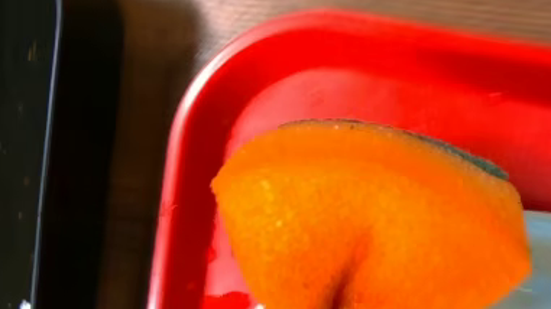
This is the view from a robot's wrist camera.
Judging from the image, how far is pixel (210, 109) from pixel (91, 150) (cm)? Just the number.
4.3
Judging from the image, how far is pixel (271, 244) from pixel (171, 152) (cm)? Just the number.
8.4
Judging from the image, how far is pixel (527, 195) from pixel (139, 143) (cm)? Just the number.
13.1
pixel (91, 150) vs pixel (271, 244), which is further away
pixel (91, 150)
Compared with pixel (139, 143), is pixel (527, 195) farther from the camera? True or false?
false
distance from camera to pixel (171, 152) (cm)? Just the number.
15.3
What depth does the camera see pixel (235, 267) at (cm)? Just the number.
16.6
